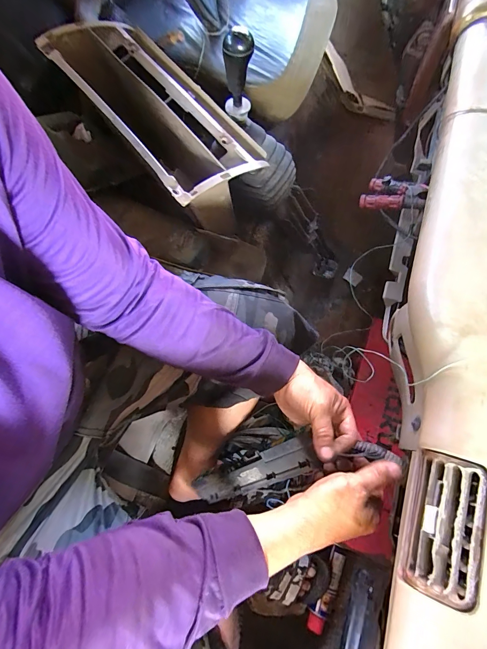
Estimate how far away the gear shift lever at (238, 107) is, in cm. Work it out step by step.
Edge pixels: (244, 27), (266, 209)
Physical size ≈ 33.1 cm
Size in pixels = √((266 − 244)² + (209 − 27)²) = 183 px
Focal length ≈ 320 px
Distance from the camera = focal length × physical size ÷ size in pixels = 320 × 33.1 ÷ 183 = 57.9 cm
